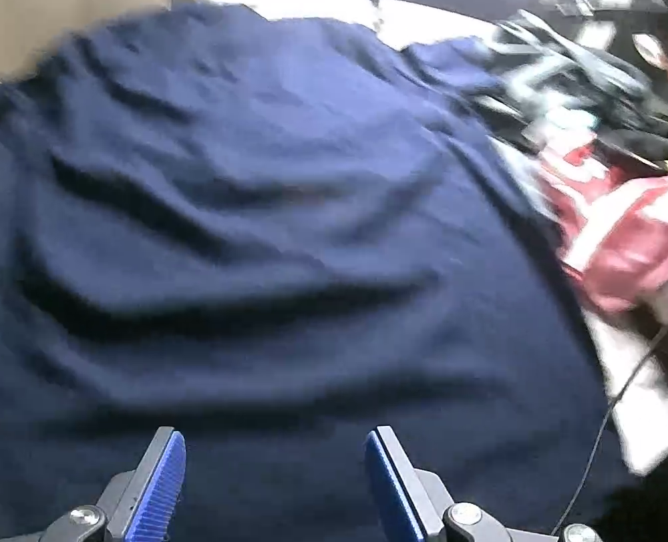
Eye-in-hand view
The estimated depth of the spot at x=185, y=395 from the camera is 22.0 cm.
The spot at x=435, y=392 lies at roughly 26.0 cm from the camera.
The distance between the camera and the spot at x=194, y=479 comes out to 19.7 cm.
The estimated depth of the spot at x=566, y=476 from the camera is 25.6 cm.
Between the spot at x=169, y=413 and the spot at x=331, y=386, the one lying at greater depth is the spot at x=331, y=386.
